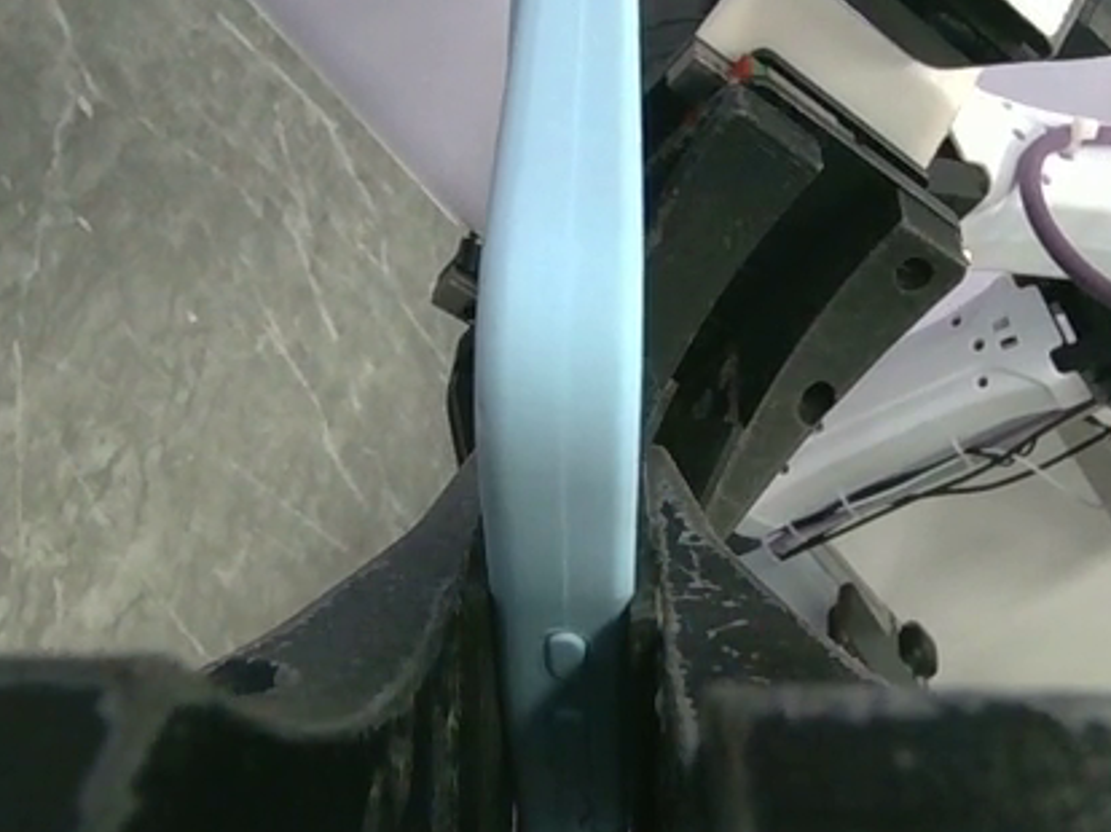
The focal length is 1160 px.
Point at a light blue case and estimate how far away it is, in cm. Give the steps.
Position in the image: (562, 261)
Edges: (476, 445), (640, 445)
Apparent size = 640 - 476 = 164 px
Real size: about 1.2 cm
Depth = focal length * real size / apparent size = 1160 * 1.2 / 164 = 8.5 cm
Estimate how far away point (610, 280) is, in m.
0.086
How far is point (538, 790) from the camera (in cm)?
10.2
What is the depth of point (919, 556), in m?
1.245
